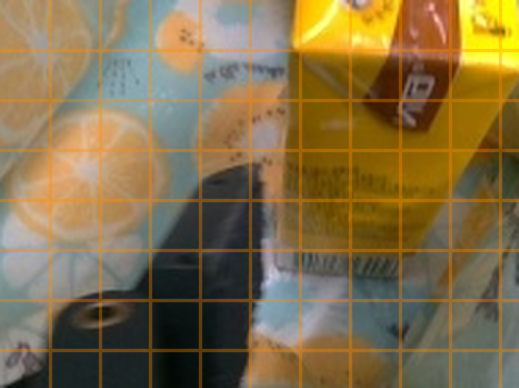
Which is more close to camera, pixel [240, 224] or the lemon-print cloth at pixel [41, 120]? pixel [240, 224]
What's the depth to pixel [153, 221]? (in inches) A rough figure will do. 8
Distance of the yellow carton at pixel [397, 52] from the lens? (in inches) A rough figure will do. 4
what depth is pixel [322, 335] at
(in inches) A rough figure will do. 7
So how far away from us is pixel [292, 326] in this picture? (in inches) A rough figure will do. 7
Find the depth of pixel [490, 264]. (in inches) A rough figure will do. 5
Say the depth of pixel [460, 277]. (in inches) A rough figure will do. 6
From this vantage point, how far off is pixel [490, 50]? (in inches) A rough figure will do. 4
